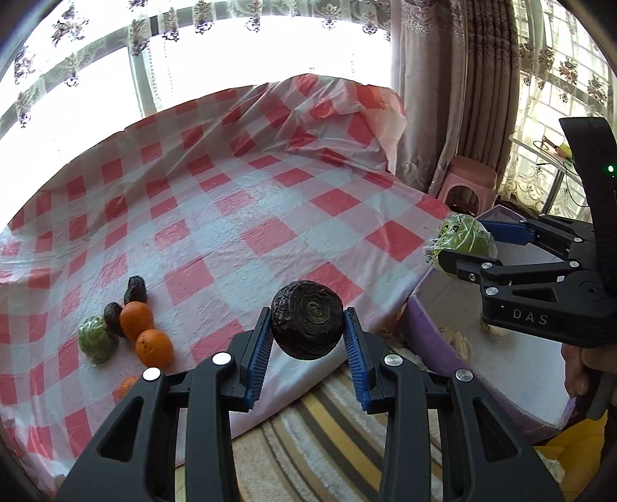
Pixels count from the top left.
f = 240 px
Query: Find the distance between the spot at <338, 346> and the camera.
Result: about 18.9 centimeters
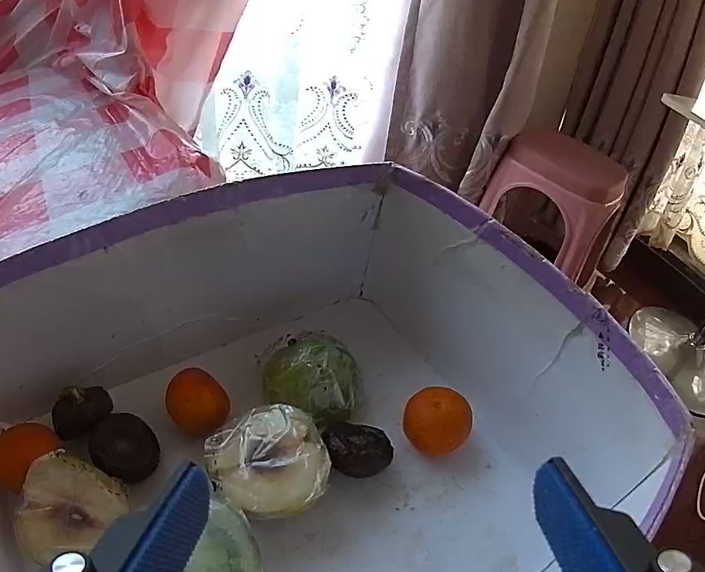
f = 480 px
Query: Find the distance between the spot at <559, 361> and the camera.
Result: about 24.3 centimeters
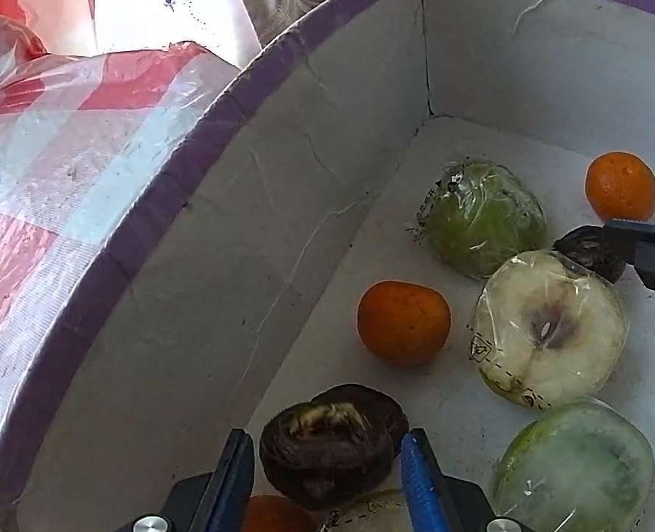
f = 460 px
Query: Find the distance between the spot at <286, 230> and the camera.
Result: about 18.6 centimeters
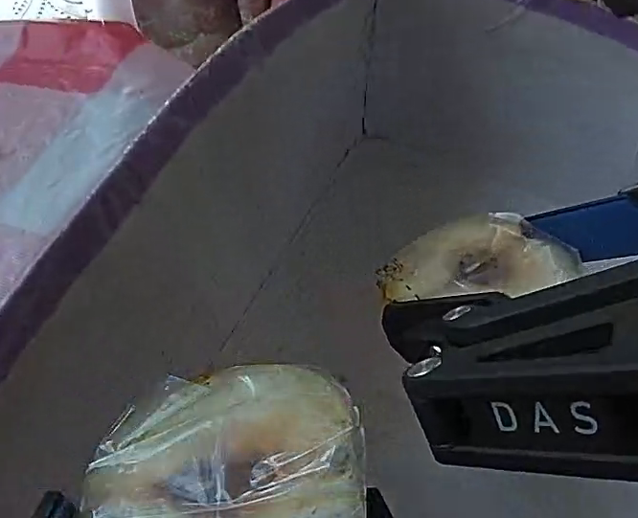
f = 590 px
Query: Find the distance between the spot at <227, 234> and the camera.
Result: about 22.1 centimeters
